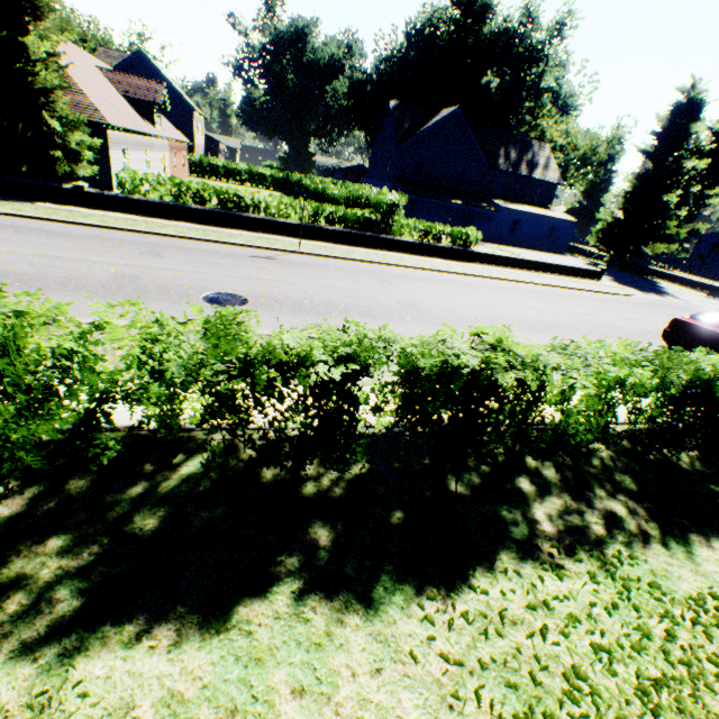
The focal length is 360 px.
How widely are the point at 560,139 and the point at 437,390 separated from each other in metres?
54.8

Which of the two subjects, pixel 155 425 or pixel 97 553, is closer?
pixel 97 553

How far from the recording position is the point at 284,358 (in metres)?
3.42

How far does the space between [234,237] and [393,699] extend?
16270 mm

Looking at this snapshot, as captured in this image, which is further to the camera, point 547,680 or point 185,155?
point 185,155

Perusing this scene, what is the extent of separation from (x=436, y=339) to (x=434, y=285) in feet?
35.6

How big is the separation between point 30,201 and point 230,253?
9.07 metres

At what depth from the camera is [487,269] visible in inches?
811

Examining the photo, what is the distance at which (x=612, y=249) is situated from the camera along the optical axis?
36.4m

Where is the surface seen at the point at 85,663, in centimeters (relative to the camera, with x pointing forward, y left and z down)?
(254, 194, 215)

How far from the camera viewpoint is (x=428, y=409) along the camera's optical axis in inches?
176

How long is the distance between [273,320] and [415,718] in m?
7.40

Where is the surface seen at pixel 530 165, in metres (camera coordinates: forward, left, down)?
(41.47, -19.76, -22.35)

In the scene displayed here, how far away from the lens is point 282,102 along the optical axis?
69.6 m

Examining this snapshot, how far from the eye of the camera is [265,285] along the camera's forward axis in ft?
35.6

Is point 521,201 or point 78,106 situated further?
point 521,201

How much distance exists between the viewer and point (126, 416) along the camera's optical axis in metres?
4.68

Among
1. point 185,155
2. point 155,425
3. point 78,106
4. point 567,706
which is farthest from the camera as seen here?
point 185,155

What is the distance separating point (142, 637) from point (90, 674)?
329 mm

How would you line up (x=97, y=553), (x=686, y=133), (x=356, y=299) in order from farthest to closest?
(x=686, y=133) → (x=356, y=299) → (x=97, y=553)

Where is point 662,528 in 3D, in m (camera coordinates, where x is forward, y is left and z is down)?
(4.77, -4.02, 2.24)

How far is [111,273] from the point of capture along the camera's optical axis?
9.43 m

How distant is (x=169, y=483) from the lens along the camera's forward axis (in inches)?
157
